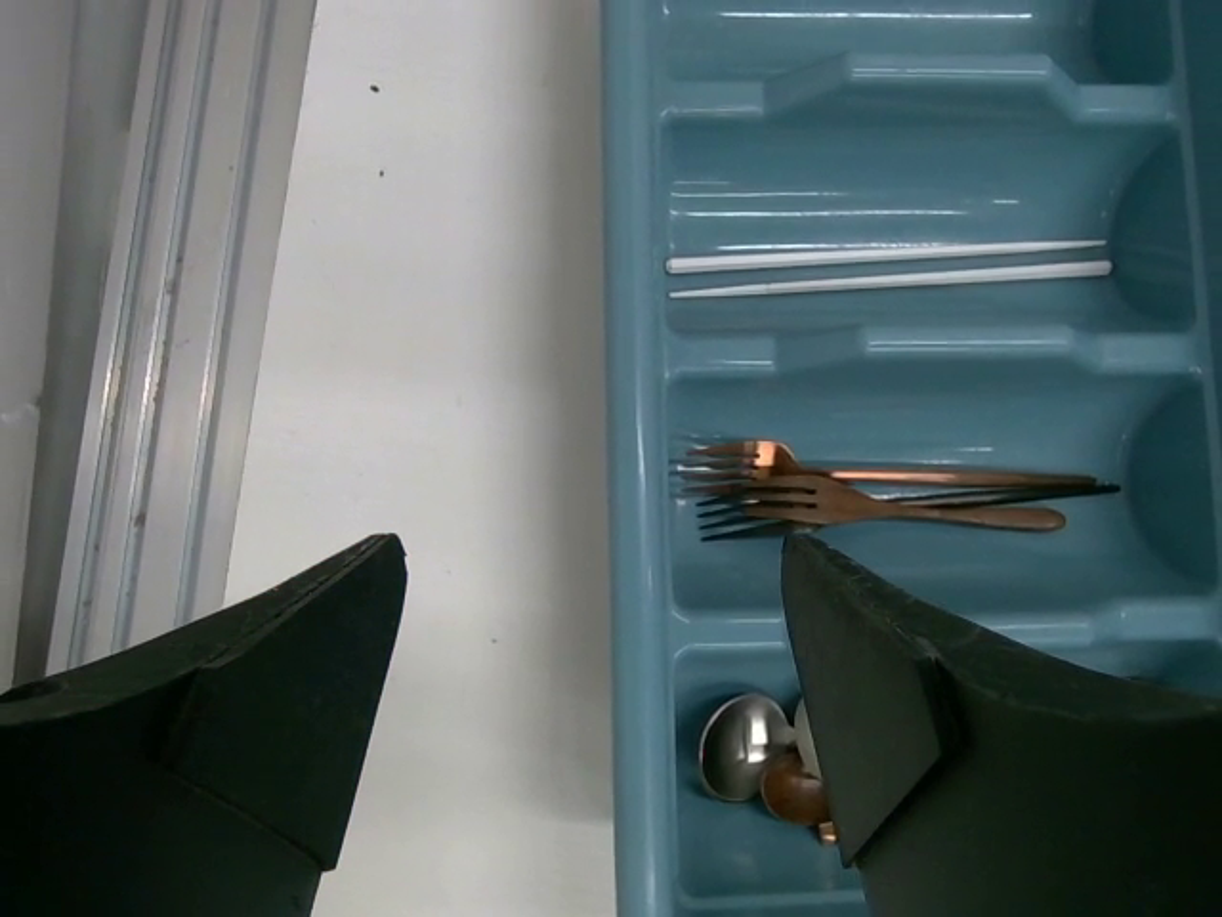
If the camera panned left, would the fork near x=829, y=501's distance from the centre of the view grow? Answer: yes
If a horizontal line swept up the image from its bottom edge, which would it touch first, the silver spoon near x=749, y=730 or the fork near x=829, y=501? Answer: the silver spoon
